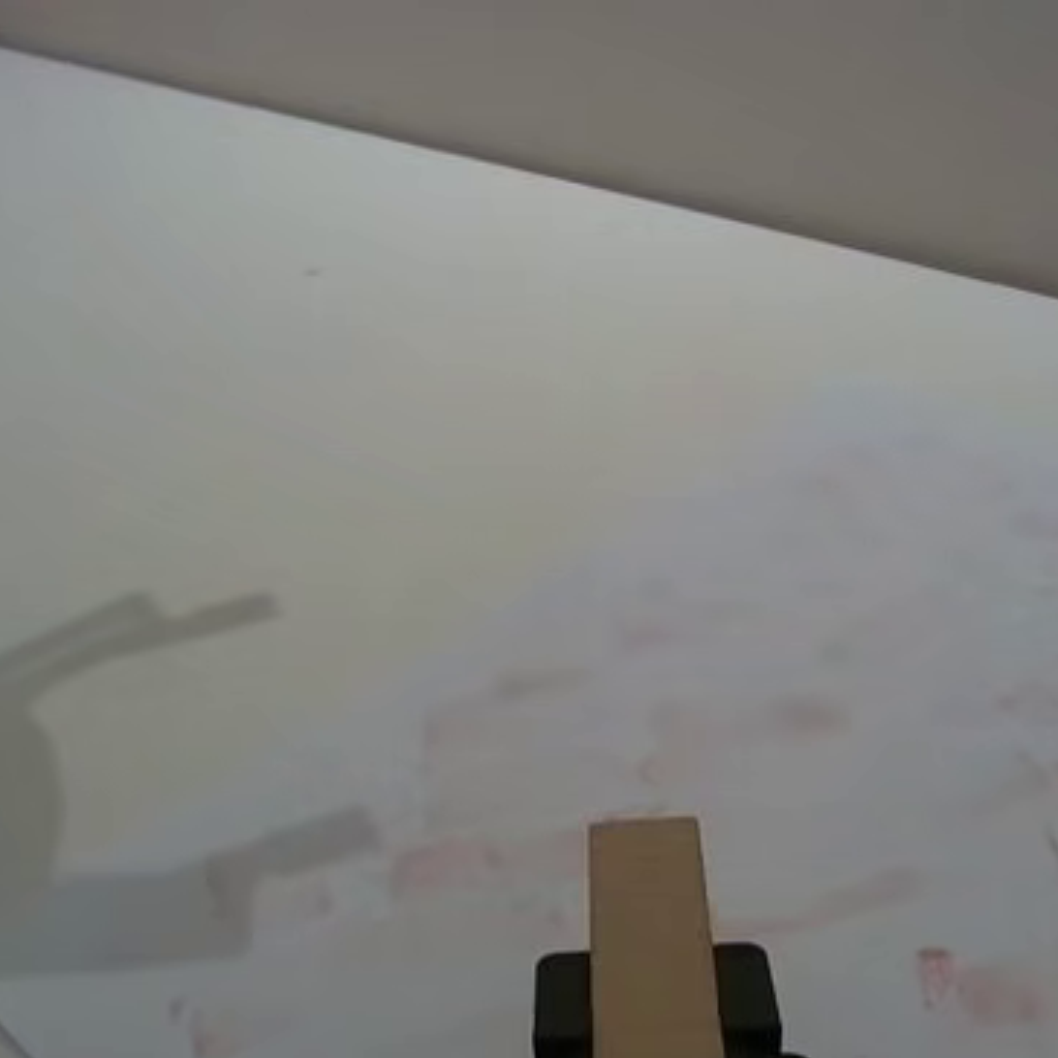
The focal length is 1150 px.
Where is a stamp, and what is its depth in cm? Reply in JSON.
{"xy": [649, 966], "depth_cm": 16.7}
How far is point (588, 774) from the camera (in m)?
0.244
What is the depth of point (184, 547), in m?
0.308
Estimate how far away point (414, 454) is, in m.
0.341
